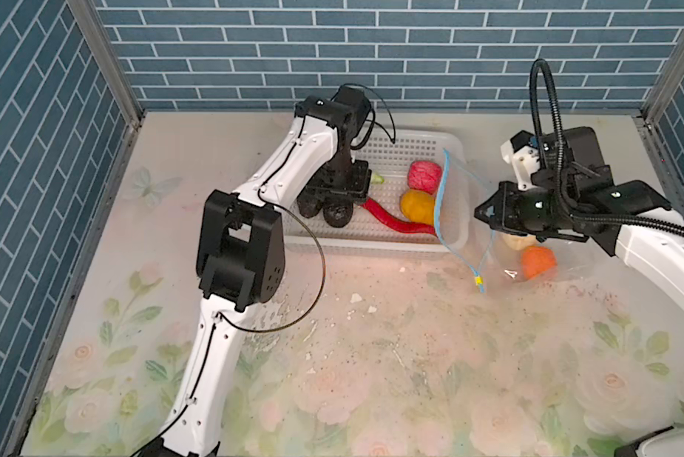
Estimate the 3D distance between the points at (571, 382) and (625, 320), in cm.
15.5
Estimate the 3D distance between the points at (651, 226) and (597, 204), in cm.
5.8
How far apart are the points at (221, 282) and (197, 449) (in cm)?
19.8
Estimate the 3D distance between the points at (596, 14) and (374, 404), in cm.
83.2
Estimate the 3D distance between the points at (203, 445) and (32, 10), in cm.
74.1
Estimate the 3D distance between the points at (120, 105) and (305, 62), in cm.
43.3
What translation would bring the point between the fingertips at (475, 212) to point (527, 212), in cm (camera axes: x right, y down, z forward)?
4.7, -1.1, -11.4
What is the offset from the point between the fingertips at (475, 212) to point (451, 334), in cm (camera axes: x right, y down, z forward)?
-2.8, 21.0, 7.0
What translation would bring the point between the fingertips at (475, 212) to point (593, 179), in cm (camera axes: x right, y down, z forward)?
10.4, -5.7, -19.0
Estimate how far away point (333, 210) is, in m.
1.000
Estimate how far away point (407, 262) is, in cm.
99.5
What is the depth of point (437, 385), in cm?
85.9
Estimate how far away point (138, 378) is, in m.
0.862
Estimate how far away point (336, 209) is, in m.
0.999
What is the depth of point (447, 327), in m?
0.918
